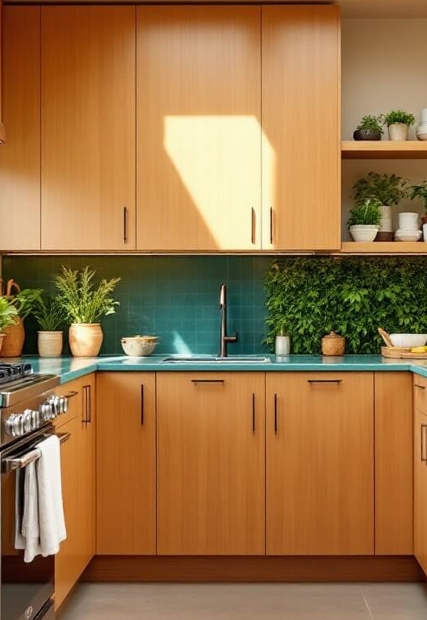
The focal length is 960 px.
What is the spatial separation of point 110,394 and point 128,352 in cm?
44

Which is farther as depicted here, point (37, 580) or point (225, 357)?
point (225, 357)

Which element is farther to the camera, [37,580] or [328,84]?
[328,84]

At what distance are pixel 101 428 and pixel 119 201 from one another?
3.47 feet

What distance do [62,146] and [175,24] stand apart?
78cm

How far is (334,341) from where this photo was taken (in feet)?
15.2

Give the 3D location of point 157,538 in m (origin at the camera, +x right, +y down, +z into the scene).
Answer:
(-0.24, 0.99, 4.19)

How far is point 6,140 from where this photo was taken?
14.6ft

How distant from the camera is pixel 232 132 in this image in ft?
14.6

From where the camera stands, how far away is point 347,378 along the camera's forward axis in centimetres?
414

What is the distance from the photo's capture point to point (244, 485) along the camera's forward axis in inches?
164

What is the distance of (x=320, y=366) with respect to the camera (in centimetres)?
411

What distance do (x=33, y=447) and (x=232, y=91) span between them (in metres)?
2.16

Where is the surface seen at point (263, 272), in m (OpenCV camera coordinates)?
(0.25, -0.19, 4.82)

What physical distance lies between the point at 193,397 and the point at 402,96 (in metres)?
1.89

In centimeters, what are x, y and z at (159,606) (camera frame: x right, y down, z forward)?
(-21, 118, 386)

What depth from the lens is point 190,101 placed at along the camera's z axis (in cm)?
446

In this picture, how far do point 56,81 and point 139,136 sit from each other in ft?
1.52

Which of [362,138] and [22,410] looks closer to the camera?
[22,410]

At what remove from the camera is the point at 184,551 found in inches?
164

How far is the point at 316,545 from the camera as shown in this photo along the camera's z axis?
4.14m
